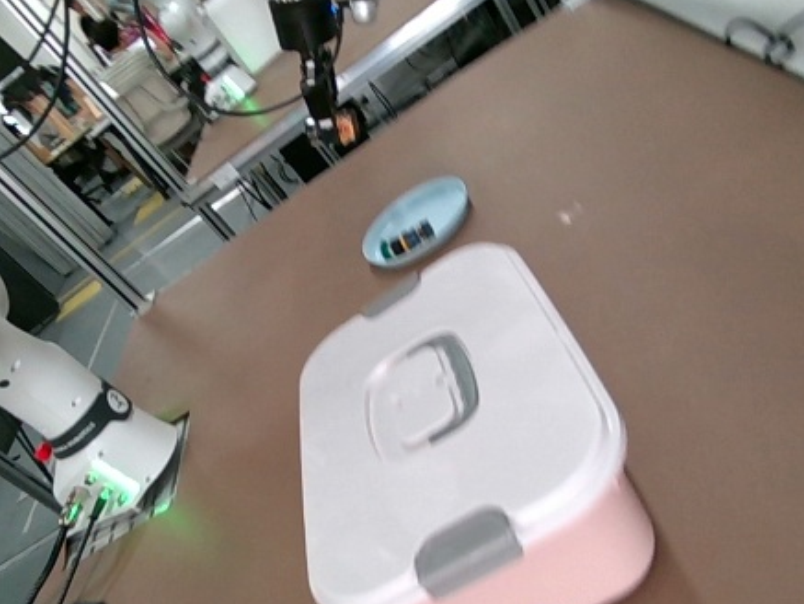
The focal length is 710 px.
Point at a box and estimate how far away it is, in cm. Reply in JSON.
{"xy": [516, 474], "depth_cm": 44.3}
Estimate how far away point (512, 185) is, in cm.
101.7
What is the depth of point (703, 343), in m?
0.628
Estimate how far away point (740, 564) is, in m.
0.482
